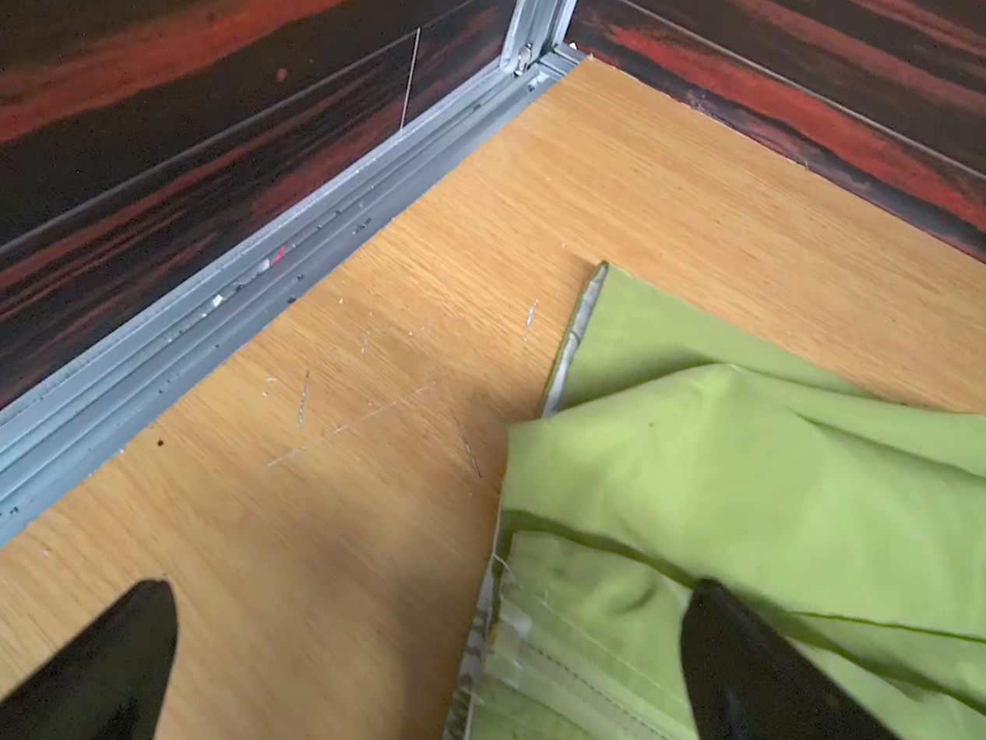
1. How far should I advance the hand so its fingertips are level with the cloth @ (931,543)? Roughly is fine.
I'd say 9 centimetres.
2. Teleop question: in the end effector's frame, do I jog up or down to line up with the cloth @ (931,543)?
It's down.
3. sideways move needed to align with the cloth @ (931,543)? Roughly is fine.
22 centimetres right.
